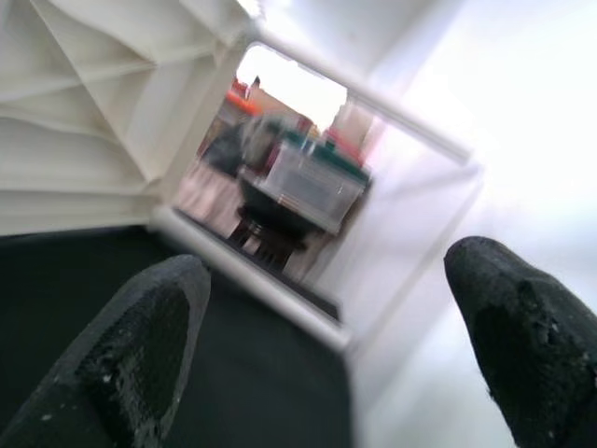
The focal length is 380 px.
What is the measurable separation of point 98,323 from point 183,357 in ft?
0.08

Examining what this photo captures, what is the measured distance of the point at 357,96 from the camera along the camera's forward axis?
54.8cm

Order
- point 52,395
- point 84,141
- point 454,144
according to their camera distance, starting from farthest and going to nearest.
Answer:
point 454,144
point 84,141
point 52,395

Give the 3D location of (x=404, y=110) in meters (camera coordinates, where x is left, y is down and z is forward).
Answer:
(-0.154, -0.160, 0.551)

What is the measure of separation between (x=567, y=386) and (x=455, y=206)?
2.044ft

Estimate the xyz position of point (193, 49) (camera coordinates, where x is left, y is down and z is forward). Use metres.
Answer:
(0.139, -0.225, 0.497)

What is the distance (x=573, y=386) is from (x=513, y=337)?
0.01 metres

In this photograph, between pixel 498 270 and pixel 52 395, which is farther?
pixel 498 270

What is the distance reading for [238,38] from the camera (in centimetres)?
56.2

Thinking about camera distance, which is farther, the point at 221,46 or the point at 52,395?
the point at 221,46

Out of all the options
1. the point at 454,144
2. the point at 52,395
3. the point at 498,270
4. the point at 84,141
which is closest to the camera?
the point at 52,395

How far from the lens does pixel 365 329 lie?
0.72m

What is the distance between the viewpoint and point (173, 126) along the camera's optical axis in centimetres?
57.0

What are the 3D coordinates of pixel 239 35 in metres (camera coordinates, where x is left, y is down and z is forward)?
(0.089, -0.274, 0.558)

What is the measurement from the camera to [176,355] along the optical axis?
0.08 m

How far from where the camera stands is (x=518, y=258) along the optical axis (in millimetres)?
81

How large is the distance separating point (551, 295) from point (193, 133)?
0.63 metres

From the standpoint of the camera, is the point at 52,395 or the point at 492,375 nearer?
the point at 52,395

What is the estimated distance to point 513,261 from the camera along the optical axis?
3.11 inches

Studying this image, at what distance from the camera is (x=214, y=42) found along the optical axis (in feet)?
1.72

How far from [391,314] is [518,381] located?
609mm

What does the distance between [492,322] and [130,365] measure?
0.226 feet

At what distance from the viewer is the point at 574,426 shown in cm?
6.2
